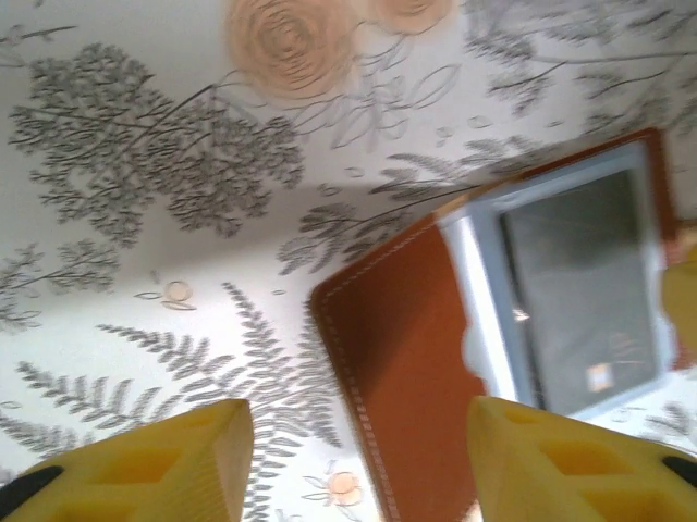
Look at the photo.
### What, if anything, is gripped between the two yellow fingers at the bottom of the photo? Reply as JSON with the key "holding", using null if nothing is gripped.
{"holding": null}

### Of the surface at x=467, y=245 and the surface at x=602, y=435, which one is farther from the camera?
the surface at x=467, y=245

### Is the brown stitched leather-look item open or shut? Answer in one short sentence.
The brown item is open.

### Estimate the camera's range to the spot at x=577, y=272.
15.0 cm

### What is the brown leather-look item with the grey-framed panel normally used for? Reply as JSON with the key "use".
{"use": "holding and carrying cards or ID"}

